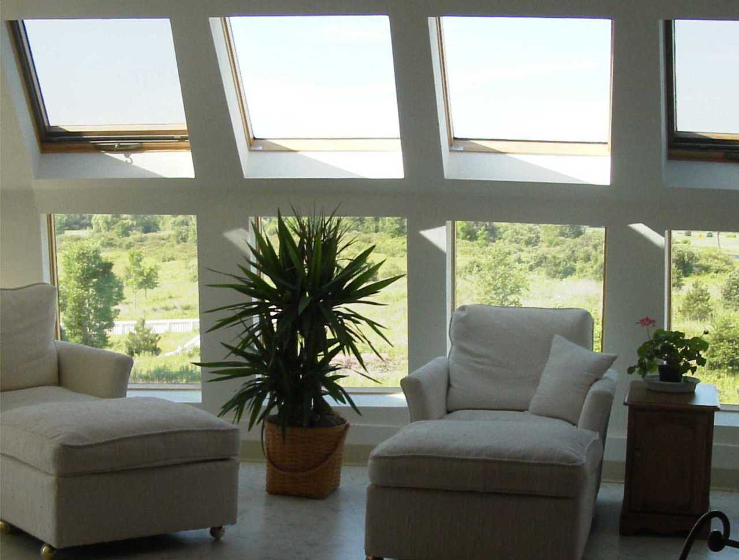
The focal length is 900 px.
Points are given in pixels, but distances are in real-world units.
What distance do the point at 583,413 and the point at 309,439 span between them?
55.1 inches

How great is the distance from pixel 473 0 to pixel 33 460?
2.78 m

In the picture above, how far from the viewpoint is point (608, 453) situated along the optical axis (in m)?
5.06

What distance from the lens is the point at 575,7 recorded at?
4160 mm

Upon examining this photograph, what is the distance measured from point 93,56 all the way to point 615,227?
3.17 m

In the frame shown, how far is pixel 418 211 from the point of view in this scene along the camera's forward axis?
5.30 m

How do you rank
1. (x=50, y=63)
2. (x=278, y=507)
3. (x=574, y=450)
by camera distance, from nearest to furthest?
(x=574, y=450), (x=278, y=507), (x=50, y=63)

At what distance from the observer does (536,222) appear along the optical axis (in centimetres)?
520

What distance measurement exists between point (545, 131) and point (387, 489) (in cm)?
244

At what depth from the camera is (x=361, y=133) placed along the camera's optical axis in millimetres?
5309

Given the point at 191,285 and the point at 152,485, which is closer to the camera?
the point at 152,485

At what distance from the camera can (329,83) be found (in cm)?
513

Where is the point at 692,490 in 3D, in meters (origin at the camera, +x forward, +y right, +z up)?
(3.98, 1.43, -0.93)

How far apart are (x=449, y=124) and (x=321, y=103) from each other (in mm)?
746

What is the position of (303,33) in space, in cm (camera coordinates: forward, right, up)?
(496, -36, 136)

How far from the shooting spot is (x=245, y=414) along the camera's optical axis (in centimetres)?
541

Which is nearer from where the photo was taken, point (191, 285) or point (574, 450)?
point (574, 450)

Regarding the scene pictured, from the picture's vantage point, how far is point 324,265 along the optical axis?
4574mm

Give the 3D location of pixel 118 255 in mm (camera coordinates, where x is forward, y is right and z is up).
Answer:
(5844, -1626, 159)

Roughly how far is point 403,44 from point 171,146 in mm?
1708

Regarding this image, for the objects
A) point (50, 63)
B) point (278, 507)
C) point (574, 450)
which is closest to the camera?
point (574, 450)

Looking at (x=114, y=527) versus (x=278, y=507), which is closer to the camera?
(x=114, y=527)

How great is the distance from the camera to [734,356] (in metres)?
5.09
